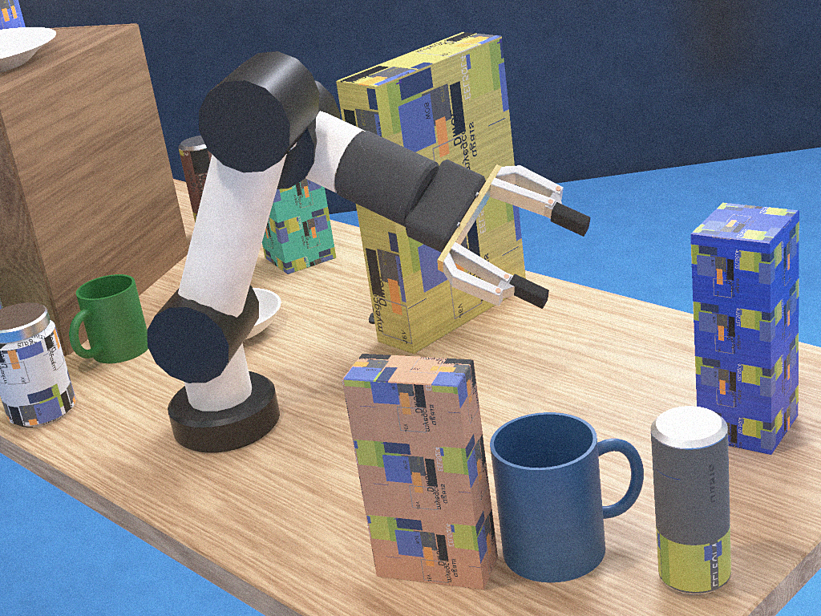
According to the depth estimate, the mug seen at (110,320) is 136cm from the camera.
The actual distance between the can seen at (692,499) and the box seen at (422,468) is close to 19cm.
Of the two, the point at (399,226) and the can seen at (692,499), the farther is the point at (399,226).
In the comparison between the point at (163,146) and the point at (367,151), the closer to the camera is the point at (367,151).
